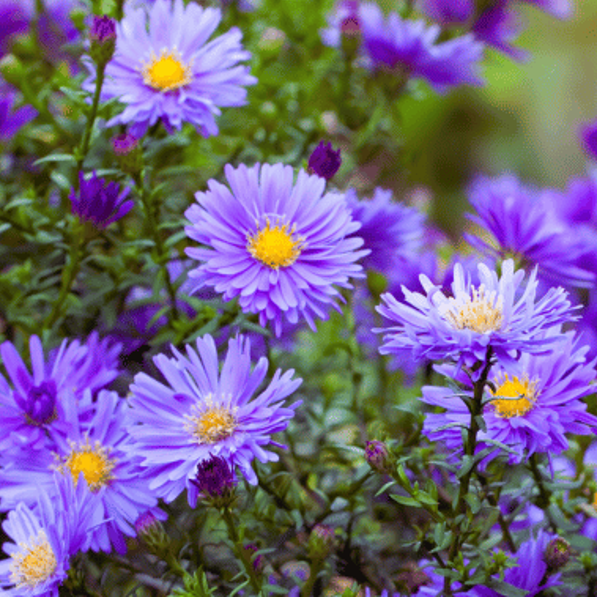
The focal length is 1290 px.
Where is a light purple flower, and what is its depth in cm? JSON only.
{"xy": [274, 243], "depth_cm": 24.5}
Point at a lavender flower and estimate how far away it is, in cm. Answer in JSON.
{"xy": [474, 317], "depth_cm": 22.5}
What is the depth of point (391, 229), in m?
0.28
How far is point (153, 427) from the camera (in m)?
0.24
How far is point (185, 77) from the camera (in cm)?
27.0
